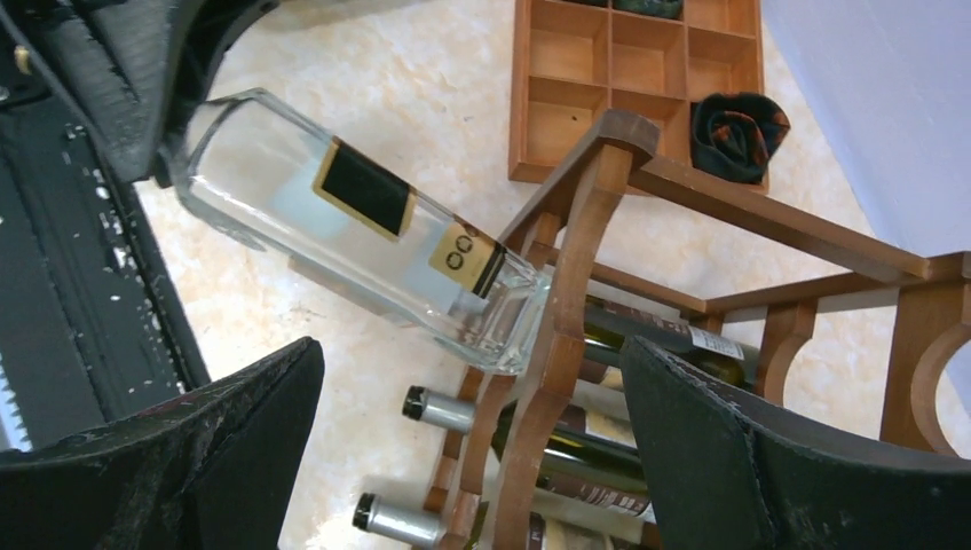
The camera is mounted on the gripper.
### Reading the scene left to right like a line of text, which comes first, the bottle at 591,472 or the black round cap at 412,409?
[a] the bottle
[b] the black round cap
b

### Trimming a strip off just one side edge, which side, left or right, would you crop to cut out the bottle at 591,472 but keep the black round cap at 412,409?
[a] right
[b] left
a

